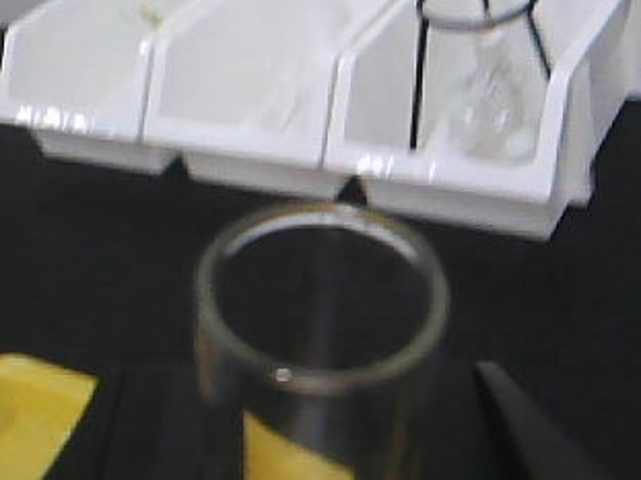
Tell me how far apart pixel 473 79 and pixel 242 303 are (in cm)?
63.1

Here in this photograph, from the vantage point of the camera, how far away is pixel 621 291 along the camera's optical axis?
2.007 feet

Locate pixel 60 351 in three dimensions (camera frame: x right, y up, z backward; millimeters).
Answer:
(-170, -73, -669)

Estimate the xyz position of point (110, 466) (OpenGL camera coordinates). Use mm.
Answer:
(-20, -21, -96)

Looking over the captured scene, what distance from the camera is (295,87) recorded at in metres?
0.86

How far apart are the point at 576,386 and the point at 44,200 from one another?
18.05 inches

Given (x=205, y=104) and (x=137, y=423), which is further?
(x=205, y=104)

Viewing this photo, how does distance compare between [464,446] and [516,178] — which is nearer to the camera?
[464,446]

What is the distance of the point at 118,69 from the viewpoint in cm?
91.4

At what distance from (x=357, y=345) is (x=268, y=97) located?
768 mm

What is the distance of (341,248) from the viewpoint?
9.9cm

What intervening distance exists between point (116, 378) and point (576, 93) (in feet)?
1.80

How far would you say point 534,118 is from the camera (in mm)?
699

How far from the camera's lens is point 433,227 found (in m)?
0.69

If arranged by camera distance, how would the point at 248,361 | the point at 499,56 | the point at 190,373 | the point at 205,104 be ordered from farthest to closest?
the point at 205,104 → the point at 499,56 → the point at 190,373 → the point at 248,361

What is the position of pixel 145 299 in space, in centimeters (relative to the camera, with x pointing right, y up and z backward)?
(-11.9, -4.1, -69.3)

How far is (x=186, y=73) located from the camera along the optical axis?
0.77 m

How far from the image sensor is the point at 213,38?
0.79 meters

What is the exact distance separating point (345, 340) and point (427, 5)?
2.033 feet

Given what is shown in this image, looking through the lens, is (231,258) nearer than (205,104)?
Yes

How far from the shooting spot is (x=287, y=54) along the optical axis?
34.23 inches

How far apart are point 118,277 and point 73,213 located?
4.04 inches

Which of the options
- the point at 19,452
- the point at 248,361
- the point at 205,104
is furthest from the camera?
the point at 205,104
